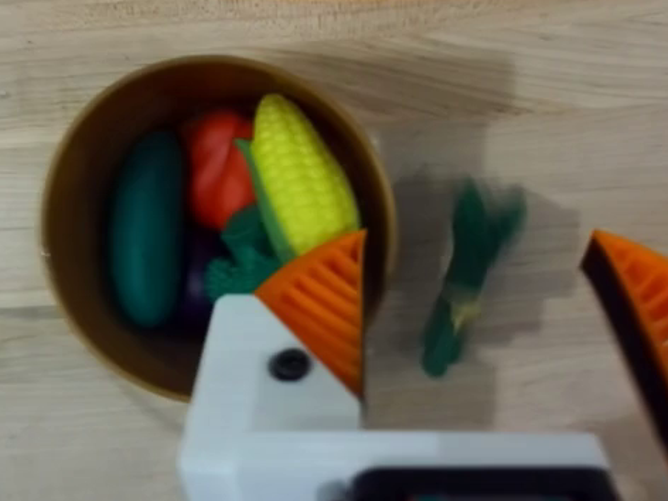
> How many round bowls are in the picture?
There is one round bowl.
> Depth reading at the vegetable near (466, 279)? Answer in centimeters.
27.3 centimeters
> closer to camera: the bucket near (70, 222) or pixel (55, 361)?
the bucket near (70, 222)
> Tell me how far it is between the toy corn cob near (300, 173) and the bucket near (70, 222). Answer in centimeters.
9.5 centimeters
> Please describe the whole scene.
A brown container holding toy-like vegetables, including yellow corn and something red, sits on a light wooden surface. A blurry green item lies on the wood beside it. A white gripper with orange ribbed fingers reaches in from the bottom and right of the view.
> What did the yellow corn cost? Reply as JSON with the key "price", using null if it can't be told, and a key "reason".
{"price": null, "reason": "The photo doesn't show what the corn cost."}
